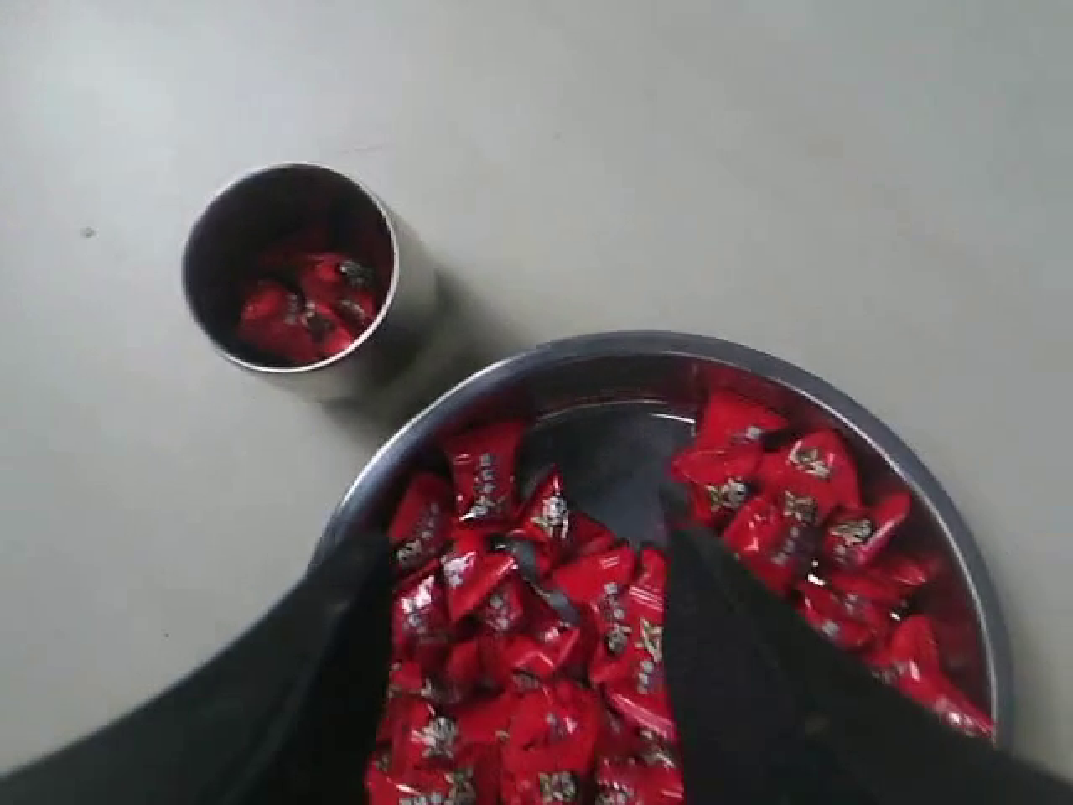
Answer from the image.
> Would cropping away the left half of this picture keep the small steel cup near x=274, y=205 in view?
no
> In which direction, rightward or leftward from the camera, would a sideways sweep of the red candy near x=482, y=453 bring it into contact with the small steel cup near x=274, y=205?
leftward
